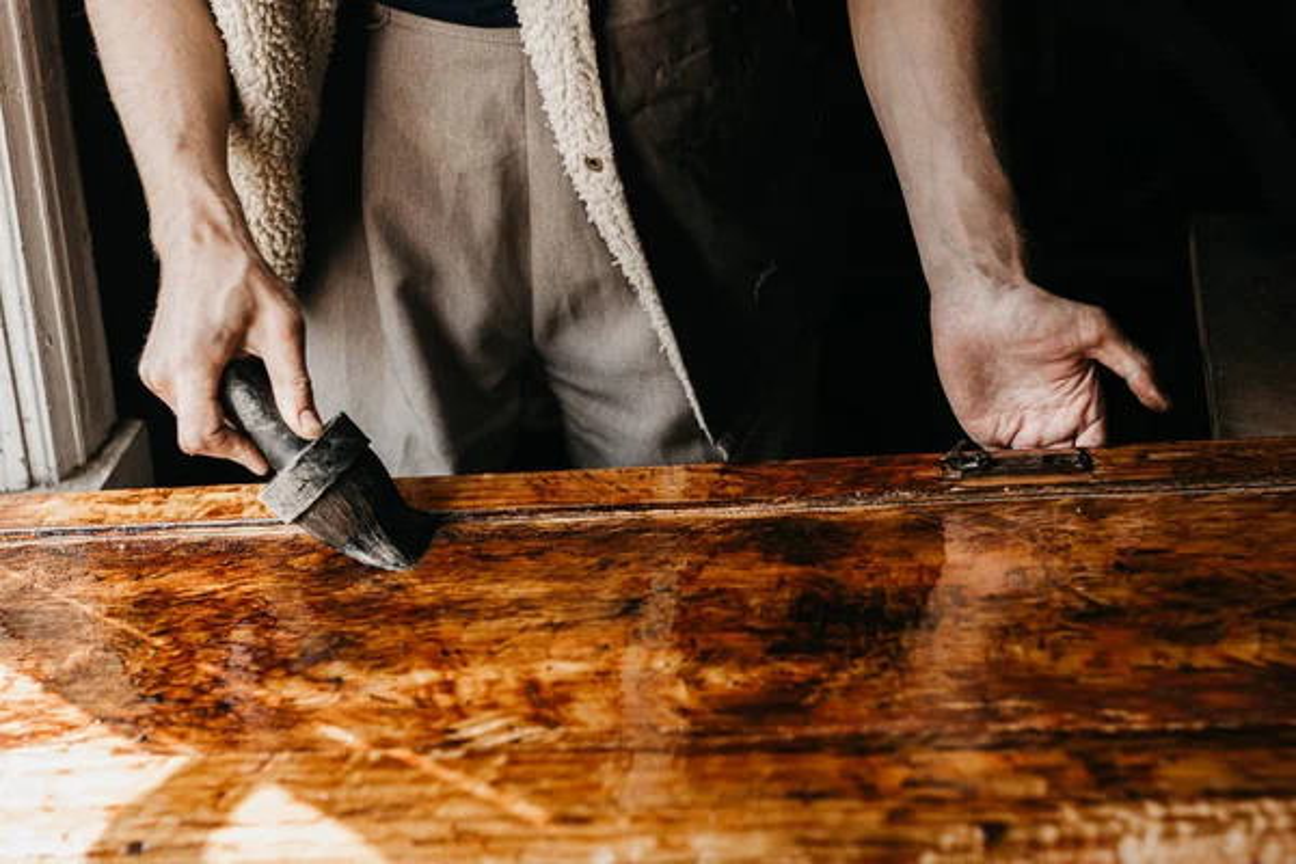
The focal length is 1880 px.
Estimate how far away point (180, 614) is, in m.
0.962
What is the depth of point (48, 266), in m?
1.397
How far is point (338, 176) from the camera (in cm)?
125.6
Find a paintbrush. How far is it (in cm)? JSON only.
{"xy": [327, 478], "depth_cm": 95.3}
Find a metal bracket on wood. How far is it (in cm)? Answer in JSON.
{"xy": [1011, 463], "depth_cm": 105.0}
